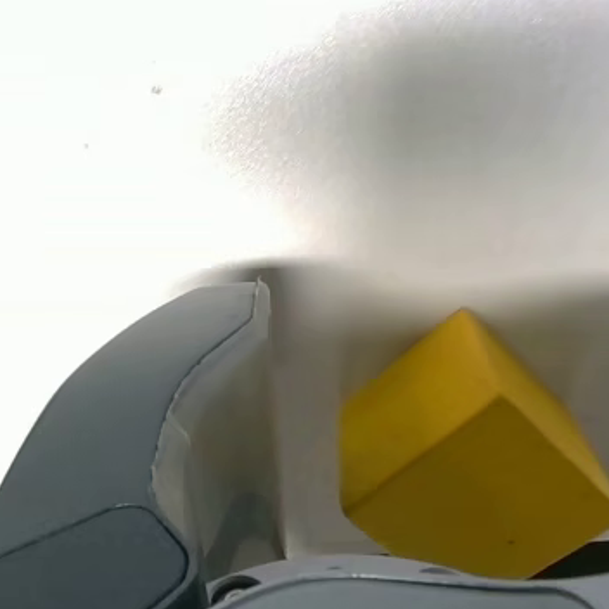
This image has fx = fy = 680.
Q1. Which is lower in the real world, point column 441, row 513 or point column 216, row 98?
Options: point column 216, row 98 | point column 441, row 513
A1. point column 216, row 98

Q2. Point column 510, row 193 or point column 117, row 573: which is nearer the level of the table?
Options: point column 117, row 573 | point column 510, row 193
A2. point column 510, row 193

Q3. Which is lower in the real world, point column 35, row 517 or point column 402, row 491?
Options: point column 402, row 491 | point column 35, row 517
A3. point column 402, row 491

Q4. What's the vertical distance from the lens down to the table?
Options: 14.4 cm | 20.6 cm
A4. 14.4 cm

